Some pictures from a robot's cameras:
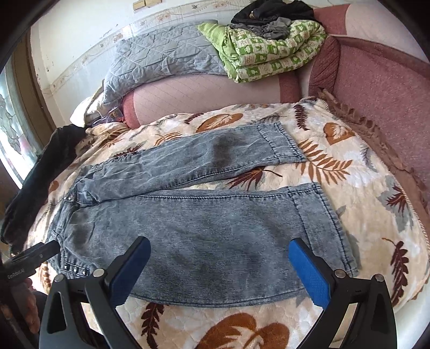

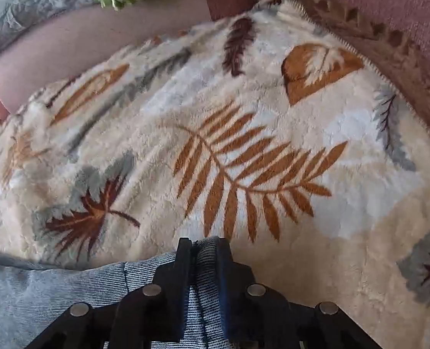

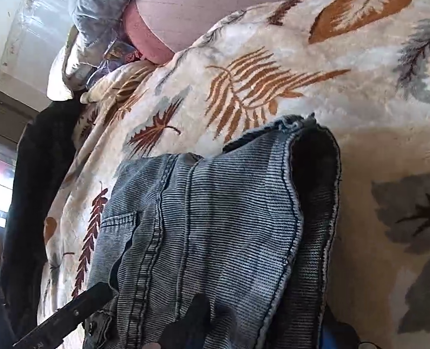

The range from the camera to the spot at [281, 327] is 8.7 cm.
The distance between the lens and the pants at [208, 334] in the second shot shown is 10.8 cm.
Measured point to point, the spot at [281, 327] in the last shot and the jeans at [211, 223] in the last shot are 6.4 cm apart.
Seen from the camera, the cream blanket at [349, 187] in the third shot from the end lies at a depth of 23.9 cm.
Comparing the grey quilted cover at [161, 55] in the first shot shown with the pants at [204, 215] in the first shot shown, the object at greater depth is the grey quilted cover.
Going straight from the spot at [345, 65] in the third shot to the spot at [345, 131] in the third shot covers 7.7 cm.
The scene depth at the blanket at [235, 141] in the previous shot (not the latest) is 21.9 cm.
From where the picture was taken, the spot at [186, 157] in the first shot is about 33.4 cm away.
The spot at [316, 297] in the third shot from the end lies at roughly 6.2 cm from the camera.
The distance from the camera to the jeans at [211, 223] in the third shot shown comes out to 13.1 cm.
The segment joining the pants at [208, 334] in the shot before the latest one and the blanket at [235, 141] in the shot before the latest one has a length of 16.3 cm.
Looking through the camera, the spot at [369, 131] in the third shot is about 14.2 cm away.
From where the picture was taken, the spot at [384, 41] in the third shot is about 17.4 cm away.
